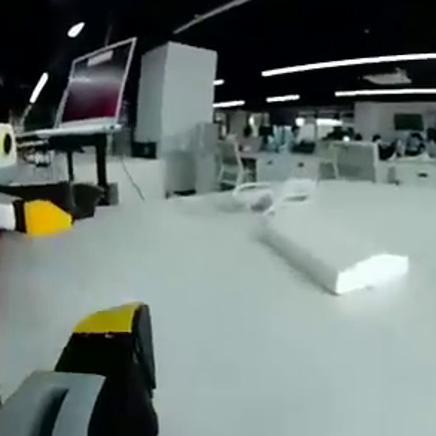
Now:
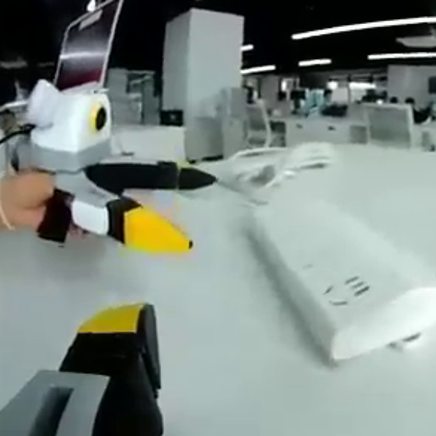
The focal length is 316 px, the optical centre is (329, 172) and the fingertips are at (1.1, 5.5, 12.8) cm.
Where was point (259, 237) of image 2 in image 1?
[274, 244]
